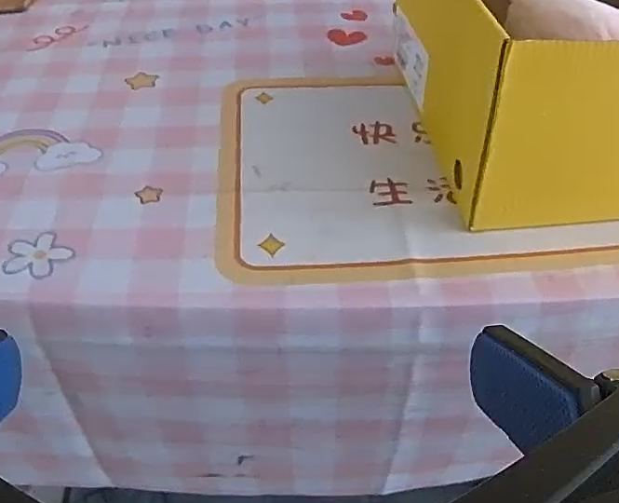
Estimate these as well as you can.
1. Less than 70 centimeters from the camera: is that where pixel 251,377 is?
Yes
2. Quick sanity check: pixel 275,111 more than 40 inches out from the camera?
No
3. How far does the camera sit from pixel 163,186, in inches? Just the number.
16.3
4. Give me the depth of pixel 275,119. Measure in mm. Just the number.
471
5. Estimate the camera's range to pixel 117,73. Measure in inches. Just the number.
20.5
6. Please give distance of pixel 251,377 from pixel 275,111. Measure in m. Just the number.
0.197
